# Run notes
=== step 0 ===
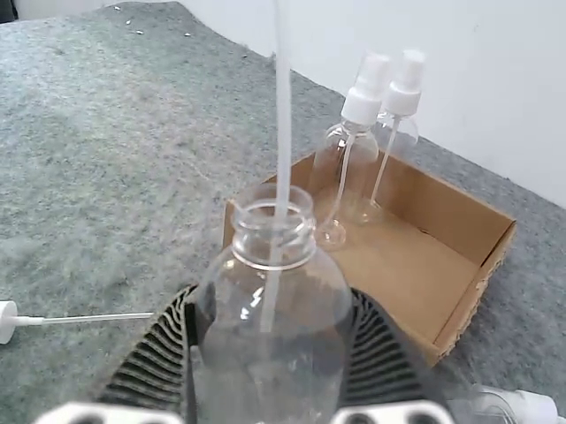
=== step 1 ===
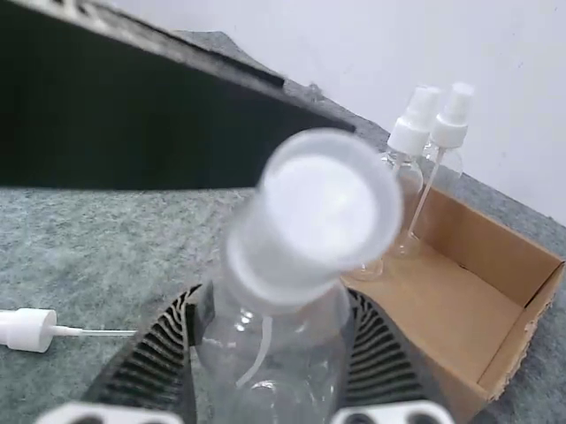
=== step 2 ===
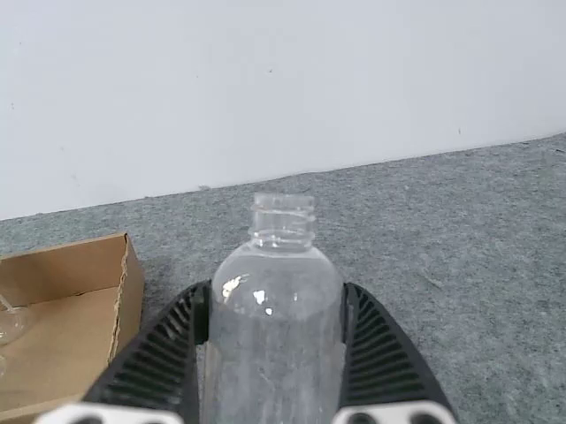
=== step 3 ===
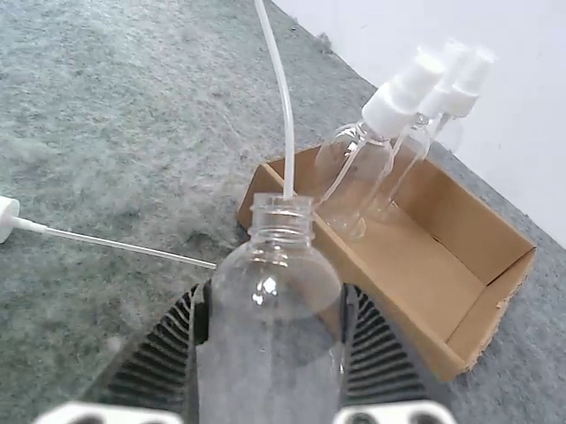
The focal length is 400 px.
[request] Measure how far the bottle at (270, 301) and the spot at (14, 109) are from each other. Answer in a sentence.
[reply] Taking depth into account, the bottle at (270, 301) and the spot at (14, 109) are 24.7 cm apart.
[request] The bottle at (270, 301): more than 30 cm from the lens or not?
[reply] Nope
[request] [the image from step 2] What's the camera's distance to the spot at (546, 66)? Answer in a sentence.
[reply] The photo places the spot at (546, 66) at a depth of 44.7 cm.
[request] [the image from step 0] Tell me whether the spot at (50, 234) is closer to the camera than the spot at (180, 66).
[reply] Yep
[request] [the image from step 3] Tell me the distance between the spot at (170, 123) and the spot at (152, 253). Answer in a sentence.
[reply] A straight line from the spot at (170, 123) to the spot at (152, 253) would be 12.1 cm long.
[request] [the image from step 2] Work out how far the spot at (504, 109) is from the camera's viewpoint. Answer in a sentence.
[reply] The camera's distance to the spot at (504, 109) comes out to 46.6 cm.
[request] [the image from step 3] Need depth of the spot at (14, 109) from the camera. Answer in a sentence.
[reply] The camera sees the spot at (14, 109) at a depth of 26.7 cm.
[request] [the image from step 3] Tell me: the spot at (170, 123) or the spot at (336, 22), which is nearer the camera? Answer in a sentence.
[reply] When the spot at (170, 123) and the spot at (336, 22) are compared by distance to the camera, the closer is the spot at (170, 123).
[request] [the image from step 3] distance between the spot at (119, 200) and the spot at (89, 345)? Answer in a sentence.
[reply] Measured in 3D, the distance from the spot at (119, 200) to the spot at (89, 345) is 9.1 cm.
